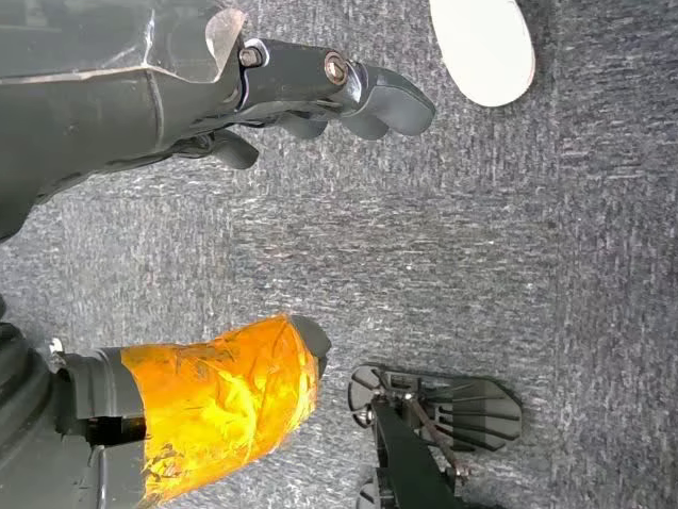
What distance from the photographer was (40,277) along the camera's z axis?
104.6 cm

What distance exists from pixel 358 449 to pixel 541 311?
1.153 feet

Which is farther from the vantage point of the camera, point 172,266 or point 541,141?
point 172,266

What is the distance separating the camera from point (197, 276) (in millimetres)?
840

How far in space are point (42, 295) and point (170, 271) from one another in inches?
16.91

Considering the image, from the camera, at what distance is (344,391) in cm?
72.7

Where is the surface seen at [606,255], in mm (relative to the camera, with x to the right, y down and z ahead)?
(319, 1, 565)

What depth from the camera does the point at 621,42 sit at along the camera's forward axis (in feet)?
1.810

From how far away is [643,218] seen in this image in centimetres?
54.7

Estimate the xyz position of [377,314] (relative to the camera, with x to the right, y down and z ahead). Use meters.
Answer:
(0.057, 0.091, 0.696)

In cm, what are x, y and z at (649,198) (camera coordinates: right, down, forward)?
(35.6, -6.4, 54.4)

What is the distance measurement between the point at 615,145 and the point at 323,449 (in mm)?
603

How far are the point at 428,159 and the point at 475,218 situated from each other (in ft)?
0.349

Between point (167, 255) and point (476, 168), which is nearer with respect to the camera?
point (476, 168)

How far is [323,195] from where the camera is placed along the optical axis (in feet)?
2.379

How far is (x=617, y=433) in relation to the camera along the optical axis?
1.860ft

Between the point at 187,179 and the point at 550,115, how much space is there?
602 millimetres

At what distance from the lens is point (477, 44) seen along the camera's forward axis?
1.936 feet

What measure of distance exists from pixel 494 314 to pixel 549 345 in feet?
0.247

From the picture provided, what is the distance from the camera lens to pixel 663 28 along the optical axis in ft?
1.755
